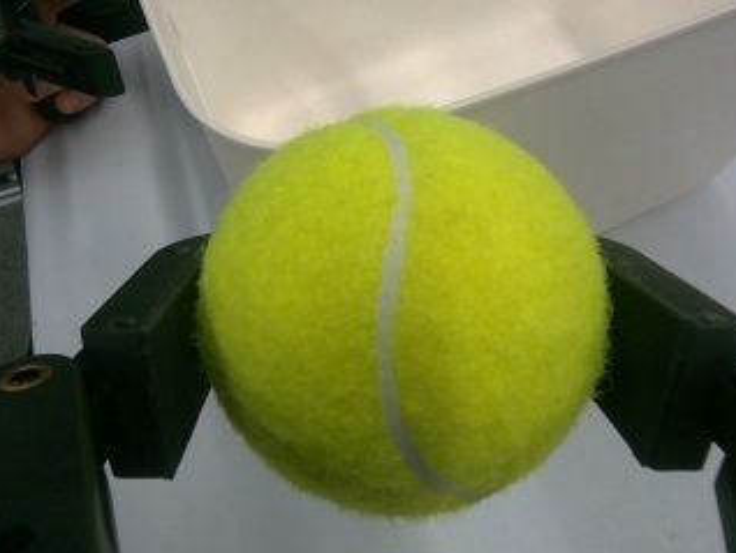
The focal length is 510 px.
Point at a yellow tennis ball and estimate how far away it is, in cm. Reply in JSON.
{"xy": [403, 308], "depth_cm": 6.5}
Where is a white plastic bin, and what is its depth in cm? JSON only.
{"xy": [630, 86], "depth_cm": 13.8}
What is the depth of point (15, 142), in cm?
31.0
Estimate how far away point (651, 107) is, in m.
0.154
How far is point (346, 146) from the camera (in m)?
0.075
